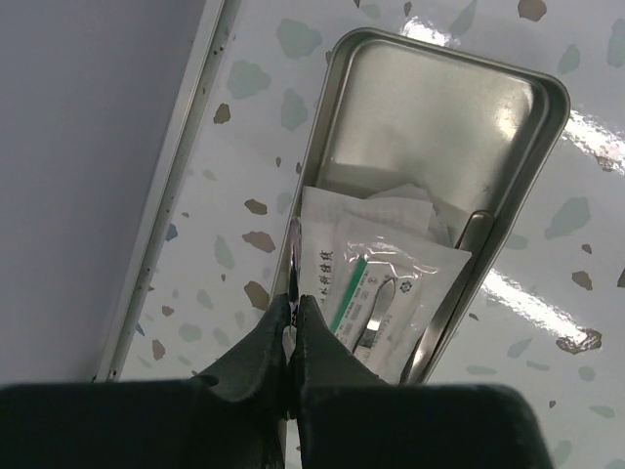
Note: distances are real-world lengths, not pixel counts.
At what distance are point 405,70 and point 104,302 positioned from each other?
0.920 feet

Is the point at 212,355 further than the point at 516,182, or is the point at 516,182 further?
the point at 212,355

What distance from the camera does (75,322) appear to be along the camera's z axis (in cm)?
29.2

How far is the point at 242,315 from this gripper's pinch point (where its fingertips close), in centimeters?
11.0

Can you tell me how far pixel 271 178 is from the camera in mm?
203

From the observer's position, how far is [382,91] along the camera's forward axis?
16.9 centimetres

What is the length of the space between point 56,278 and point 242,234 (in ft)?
0.43

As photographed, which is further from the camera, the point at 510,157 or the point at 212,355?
the point at 212,355

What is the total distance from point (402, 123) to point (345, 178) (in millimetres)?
38

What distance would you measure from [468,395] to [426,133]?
154mm

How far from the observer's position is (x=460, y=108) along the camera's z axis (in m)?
0.16

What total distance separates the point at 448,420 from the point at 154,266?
0.26 metres

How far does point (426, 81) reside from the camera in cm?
16.2

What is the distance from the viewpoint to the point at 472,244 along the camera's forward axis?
0.593 feet

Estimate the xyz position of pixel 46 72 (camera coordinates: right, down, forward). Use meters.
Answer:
(-0.116, -0.070, 0.160)

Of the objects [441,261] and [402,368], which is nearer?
[441,261]

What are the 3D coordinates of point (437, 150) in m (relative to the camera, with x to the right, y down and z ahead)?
(0.053, -0.039, 0.171)

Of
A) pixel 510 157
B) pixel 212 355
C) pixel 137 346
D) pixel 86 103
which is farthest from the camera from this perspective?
pixel 137 346

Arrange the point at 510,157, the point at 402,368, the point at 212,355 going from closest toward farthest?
the point at 510,157 → the point at 402,368 → the point at 212,355

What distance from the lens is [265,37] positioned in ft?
0.58

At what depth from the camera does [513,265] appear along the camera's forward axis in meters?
0.18

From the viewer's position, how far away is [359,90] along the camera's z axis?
17.2 centimetres

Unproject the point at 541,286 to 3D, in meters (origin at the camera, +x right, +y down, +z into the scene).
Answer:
(0.105, 0.023, 0.179)

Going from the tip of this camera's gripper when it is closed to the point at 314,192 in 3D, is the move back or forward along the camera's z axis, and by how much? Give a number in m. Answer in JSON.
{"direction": "forward", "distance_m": 0.023}

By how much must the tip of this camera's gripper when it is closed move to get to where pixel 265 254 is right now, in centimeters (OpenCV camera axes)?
(-2.3, -1.5, 7.5)

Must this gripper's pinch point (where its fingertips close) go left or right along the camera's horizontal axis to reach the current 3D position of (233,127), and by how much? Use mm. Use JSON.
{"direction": "left", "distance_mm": 36}

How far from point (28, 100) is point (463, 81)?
7.26 inches
